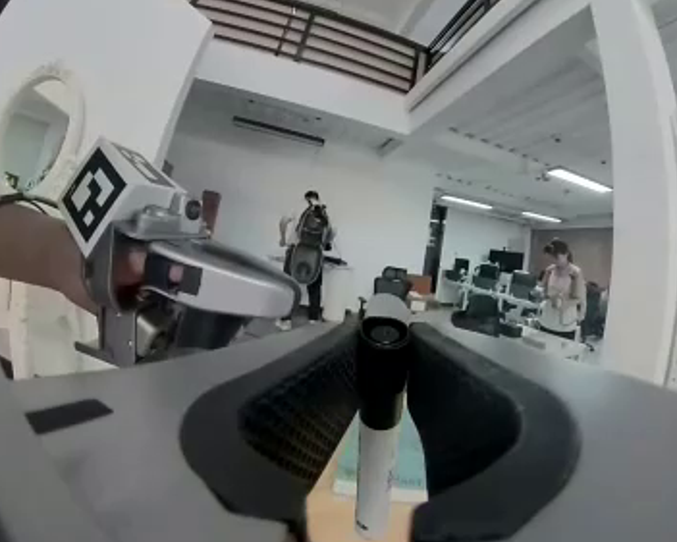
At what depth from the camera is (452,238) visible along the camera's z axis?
4.960m

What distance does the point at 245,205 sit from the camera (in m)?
3.969

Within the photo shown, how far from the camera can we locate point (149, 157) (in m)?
1.211

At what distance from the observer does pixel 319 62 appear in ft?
9.075

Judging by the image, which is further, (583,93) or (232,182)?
(232,182)

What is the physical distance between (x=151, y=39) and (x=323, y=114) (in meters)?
2.100

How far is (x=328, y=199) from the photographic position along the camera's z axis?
4175 mm

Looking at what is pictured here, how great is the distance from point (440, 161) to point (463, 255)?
6.035 feet

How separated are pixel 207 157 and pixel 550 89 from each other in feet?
13.836

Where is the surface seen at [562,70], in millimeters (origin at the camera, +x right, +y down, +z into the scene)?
(1723, -1465, 1468)

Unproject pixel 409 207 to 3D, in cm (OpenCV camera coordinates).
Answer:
(112.8, -98.8, 445.4)

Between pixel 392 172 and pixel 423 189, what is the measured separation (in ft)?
2.005

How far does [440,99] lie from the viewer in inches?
87.49

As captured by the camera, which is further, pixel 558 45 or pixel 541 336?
pixel 541 336

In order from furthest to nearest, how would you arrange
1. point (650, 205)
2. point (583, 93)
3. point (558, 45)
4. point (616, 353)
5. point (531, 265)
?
point (531, 265)
point (583, 93)
point (558, 45)
point (616, 353)
point (650, 205)

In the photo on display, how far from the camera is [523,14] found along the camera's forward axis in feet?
3.601

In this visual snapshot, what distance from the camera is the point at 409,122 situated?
2920mm

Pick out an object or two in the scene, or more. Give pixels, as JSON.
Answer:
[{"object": "marker", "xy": [377, 417]}]
